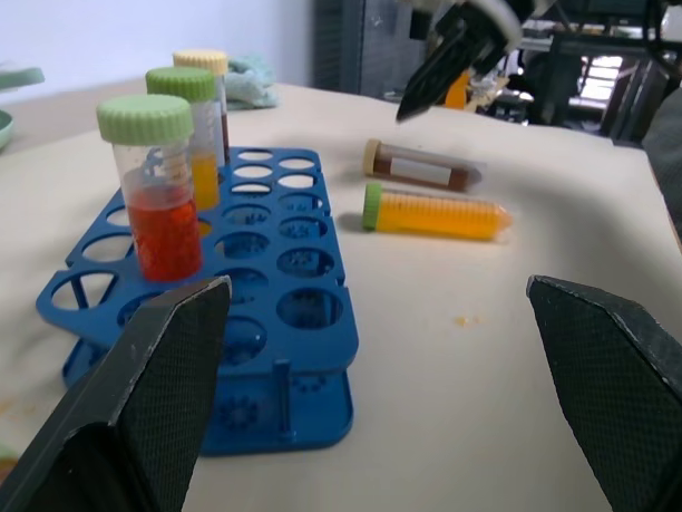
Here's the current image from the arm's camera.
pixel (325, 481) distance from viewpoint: 17 cm.
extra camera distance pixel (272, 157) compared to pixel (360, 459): 16 cm.
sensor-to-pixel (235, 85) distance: 62 cm.
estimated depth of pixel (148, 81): 22 cm.
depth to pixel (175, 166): 17 cm.
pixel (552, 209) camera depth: 40 cm.
